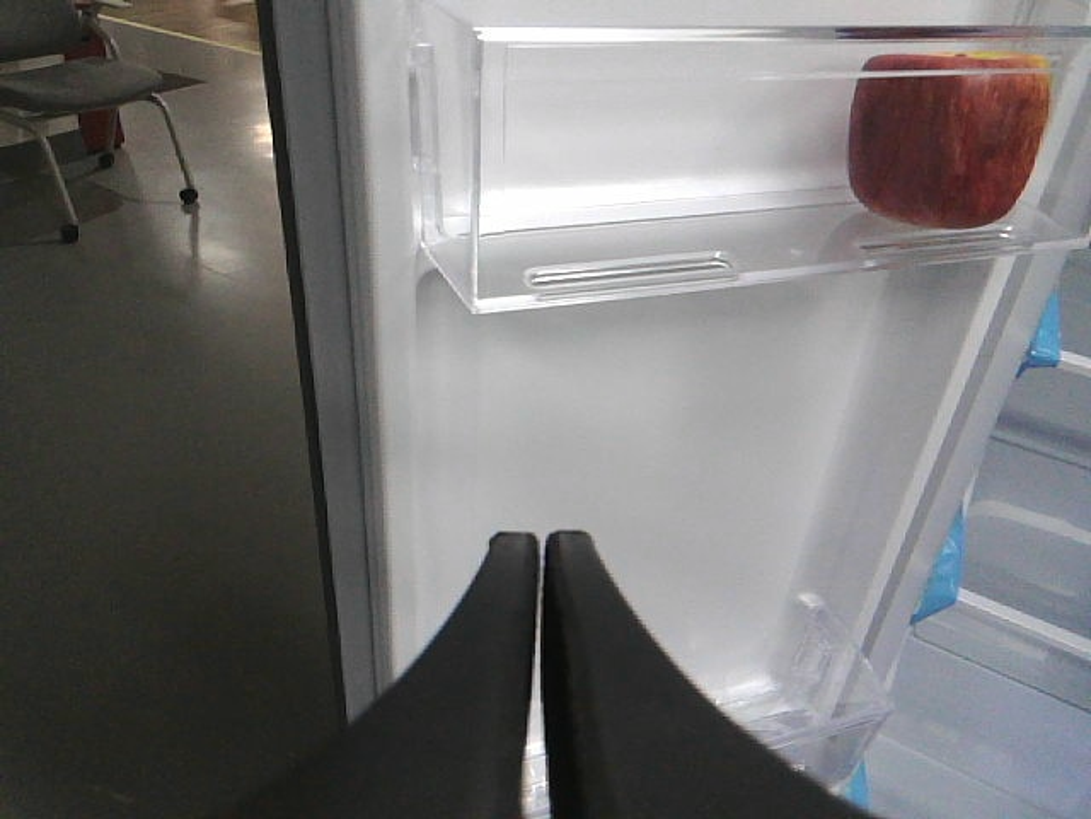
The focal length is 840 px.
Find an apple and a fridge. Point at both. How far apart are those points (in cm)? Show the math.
Apple: pixel (941, 144), depth ~ 32.8 cm
Fridge: pixel (653, 183), depth ~ 34.6 cm
Difference across the image ~ 11.0 cm
Depth difference = 34.6 - 32.8 = 1.8 cm
Total distance = sqrt(difference across the image**2 + depth difference**2) = sqrt(11.0**2 + 1.8**2) = 11.1 cm
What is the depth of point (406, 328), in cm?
31.0
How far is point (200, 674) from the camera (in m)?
1.30
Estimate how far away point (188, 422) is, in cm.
186.8
